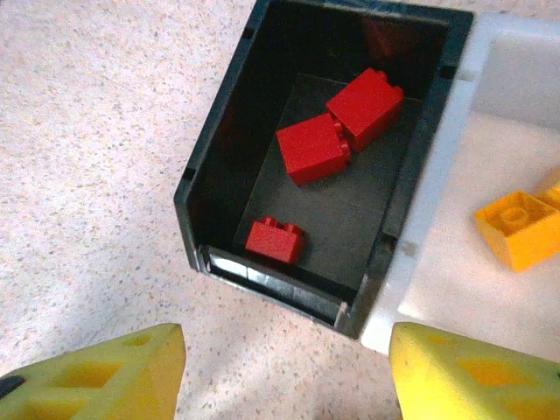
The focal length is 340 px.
Before approaching the red lego at [364, 109], how far must I move horizontally and vertically to be lined up?
Approximately 2.0 inches right and 1.4 inches up.
How far left or right should I steer the arm to line up with the yellow lego at [518, 225]?
5.2 inches right or so.
How far should the end effector advance along its axis to be level with the yellow lego at [518, 225]?
4.0 inches forward.
distance camera the red lego at [364, 109]
Around 8.6 inches.
